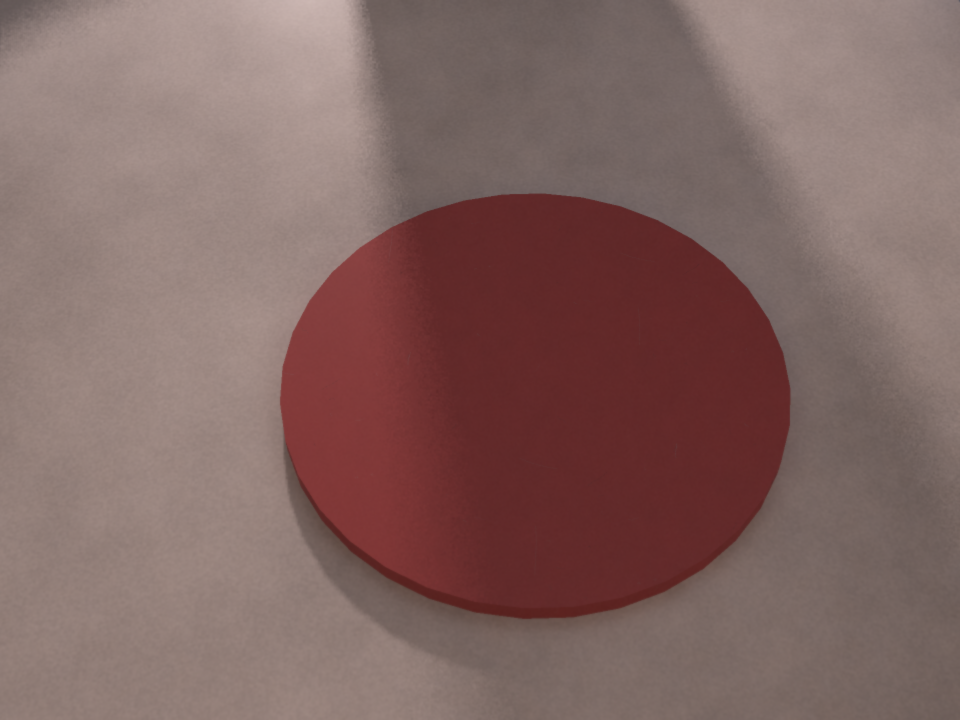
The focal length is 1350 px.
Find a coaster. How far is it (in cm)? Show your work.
Pixel: (535, 405)
Edge pixels: (280, 406), (789, 406)
Size in the image = 789 - 280 = 509 px
Real size ≈ 9.4 cm
Distance from the camera = focal length · real size / size in the image = 1350 · 9.4 / 509 = 24.9 cm
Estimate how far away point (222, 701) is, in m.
0.220
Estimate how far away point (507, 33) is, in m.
0.319
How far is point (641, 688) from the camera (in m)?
0.221
